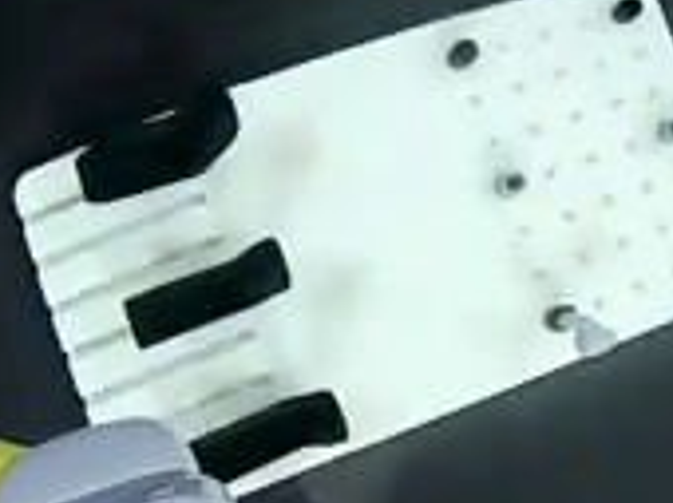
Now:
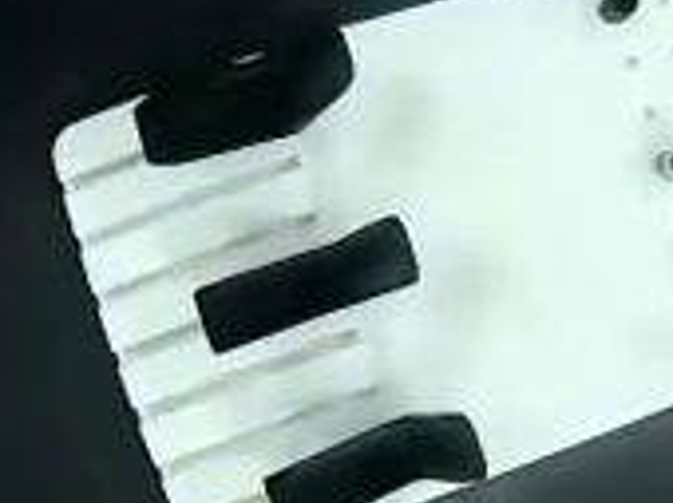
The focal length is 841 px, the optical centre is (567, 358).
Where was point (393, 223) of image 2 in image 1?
[271, 242]
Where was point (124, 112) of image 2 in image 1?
[68, 161]
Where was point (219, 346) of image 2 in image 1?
[143, 344]
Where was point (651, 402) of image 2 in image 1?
[497, 382]
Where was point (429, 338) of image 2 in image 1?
[310, 333]
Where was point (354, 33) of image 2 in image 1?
[238, 92]
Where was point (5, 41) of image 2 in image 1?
out of view
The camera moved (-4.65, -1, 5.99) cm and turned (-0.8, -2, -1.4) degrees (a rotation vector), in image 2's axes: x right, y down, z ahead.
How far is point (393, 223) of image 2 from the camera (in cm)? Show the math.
Same point in image 1: (271, 242)
Lens distortion: too large to triangulate
Estimated depth ≈ 22.8 cm
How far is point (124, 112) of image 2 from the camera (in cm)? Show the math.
Same point in image 1: (68, 161)
Lens distortion: too large to triangulate
Estimated depth ≈ 23.6 cm
